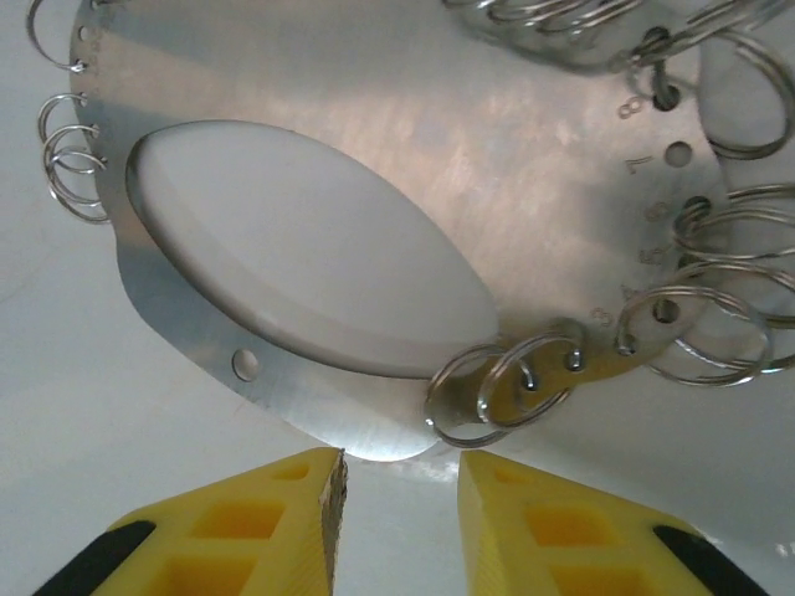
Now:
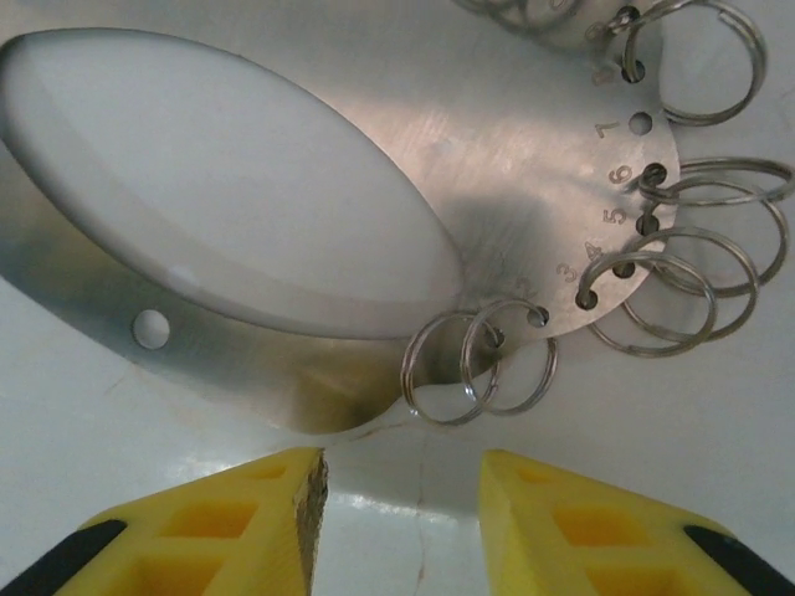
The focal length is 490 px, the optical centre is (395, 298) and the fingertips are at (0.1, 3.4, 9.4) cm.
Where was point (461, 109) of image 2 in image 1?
[485, 158]
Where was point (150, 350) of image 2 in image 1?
[247, 382]
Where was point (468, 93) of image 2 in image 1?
[491, 141]
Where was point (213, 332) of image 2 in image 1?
[289, 367]
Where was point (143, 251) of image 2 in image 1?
[235, 299]
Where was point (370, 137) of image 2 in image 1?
[404, 192]
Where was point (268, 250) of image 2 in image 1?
[328, 296]
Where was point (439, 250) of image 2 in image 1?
[472, 294]
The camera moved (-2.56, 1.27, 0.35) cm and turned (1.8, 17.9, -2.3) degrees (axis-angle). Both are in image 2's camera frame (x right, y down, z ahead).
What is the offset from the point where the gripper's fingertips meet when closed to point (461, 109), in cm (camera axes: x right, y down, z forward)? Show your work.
Same point in image 1: (485, 158)
Lens distortion: small
Without the rotation = (485, 158) rotated by (-1.8, -17.9, 2.3) degrees = (336, 176)
Parallax in x = 336 - 461 = -125 px
Pixels from centre = 336 - 395 = -59 px
Depth = (focal length * move right - pixels from centre * move ahead) / parallax = (490 * (-2.56) - (-59) * 0.35) / (-125) = (-1254.4 - (-20.65)) / (-125) = -1233.75 / (-125) = 9.9 cm
Right of the camera = (x - centre x) * depth / focal length = (461 - 395) * 9.9 / 490 = 1.3 cm
Down from the camera = (y - centre y) * depth / focal length = (109 - 298) * 9.9 / 490 = -3.8 cm
From the fingertips = (right, down, depth) - fingertips = (1.3, -3.8, 9.9) - (0.1, 3.4, 9.4) = (1.2, -7.2, 0.5) cm
Between the fingers? no
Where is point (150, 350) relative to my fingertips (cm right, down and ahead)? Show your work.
Same point in image 1: (247, 382)
Lens distortion: small
Without the rotation = (247, 382) rotated by (-1.8, -17.9, 2.3) degrees = (49, 403)
Parallax in x = 49 - 150 = -101 px
Pixels from centre = 49 - 395 = -346 px
Depth = (focal length * move right - pixels from centre * move ahead) / parallax = (490 * (-2.56) - (-346) * 0.35) / (-101) = (-1254.4 - (-121.1)) / (-101) = -1133.3 / (-101) = 11.2 cm
Right of the camera = (x - centre x) * depth / focal length = (150 - 395) * 11.2 / 490 = -5.6 cm
Down from the camera = (y - centre y) * depth / focal length = (350 - 298) * 11.2 / 490 = 1.2 cm
From the fingertips = (right, down, depth) - fingertips = (-5.6, 1.2, 11.2) - (0.1, 3.4, 9.4) = (-5.7, -2.2, 1.8) cm
Between the fingers? no
